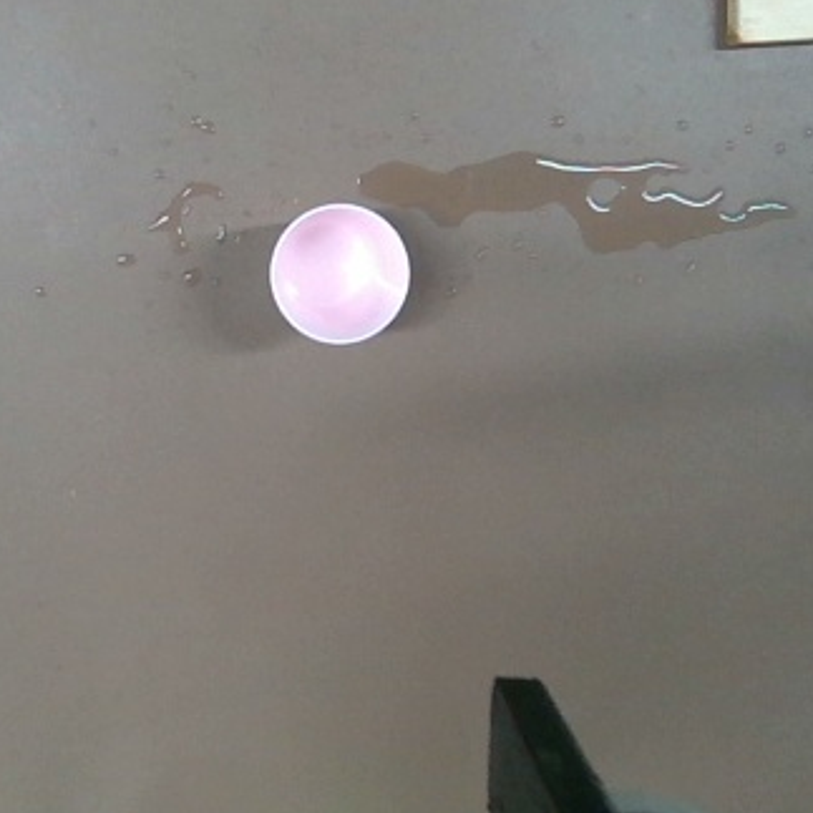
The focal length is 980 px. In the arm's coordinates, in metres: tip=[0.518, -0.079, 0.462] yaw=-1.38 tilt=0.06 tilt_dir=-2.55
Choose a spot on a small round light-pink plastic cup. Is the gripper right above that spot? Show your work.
Small round light-pink plastic cup: pixel (341, 265)
Where the gripper would land: (234, 355)
Error right in the picture ≈ 0.064 m
Error up in the picture ≈ 0.058 m
Picture right, in the arm's axes = (cos(yaw), sin(yaw)) = (cos(-1.38), sin(-1.38)) = (0.190, -0.982)
Picture up, in the arm's axes = (-sin(yaw), cos(yaw)) = (0.982, 0.190)
Move = error right × picture right + error up × picture up = 0.064 × (0.190, -0.982) + 0.058 × (0.982, 0.190) = (0.069, -0.052) m
New position = tip + move = (0.518, -0.079) + (0.069, -0.052) = (0.587, -0.131) m
Distance to move = √(0.069² + (-0.052)²) = 0.086 m
Lined up (within 0.02 m)? 0.086 ≥ 0.02, so no
